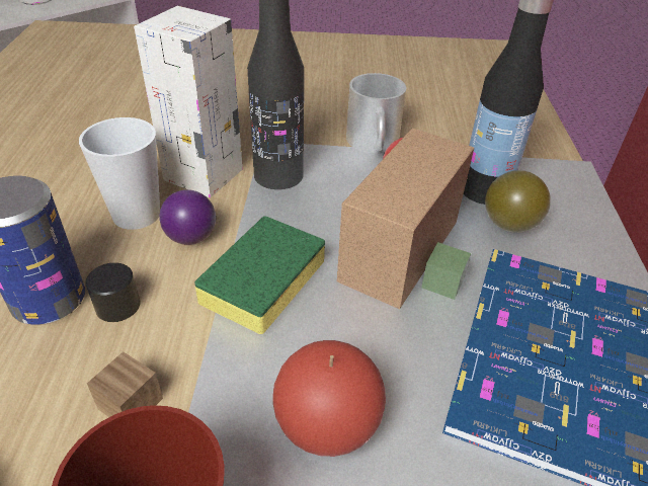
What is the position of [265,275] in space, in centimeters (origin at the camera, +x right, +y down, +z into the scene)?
(-5.3, 3.0, 52.3)

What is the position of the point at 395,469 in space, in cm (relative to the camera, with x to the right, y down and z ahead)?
(5.3, 16.7, 42.0)

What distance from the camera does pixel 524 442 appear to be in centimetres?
42.6

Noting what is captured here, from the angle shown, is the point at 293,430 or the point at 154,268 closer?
the point at 293,430

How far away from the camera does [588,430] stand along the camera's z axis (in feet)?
1.426

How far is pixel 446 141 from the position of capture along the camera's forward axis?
575 millimetres

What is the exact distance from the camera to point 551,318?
1.700 ft

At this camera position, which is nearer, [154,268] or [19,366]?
[19,366]

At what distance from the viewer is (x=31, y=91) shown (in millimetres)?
833

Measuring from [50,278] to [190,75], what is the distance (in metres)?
0.233

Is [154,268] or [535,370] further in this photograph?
[154,268]

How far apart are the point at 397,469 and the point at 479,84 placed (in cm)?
66.0

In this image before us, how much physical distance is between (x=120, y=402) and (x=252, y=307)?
0.131 meters

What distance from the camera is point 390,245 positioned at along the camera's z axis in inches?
19.47

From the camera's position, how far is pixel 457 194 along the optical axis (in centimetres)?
58.0

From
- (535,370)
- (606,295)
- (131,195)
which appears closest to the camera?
(535,370)

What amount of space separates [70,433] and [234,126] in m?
0.365

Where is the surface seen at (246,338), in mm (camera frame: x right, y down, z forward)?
(-69, 85, 506)

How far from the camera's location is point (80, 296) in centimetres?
52.5

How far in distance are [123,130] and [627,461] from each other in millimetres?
545

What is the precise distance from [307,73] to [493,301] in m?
0.528

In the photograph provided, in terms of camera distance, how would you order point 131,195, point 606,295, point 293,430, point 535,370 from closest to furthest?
point 293,430 < point 535,370 < point 606,295 < point 131,195

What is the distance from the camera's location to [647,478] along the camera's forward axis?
40.8 centimetres
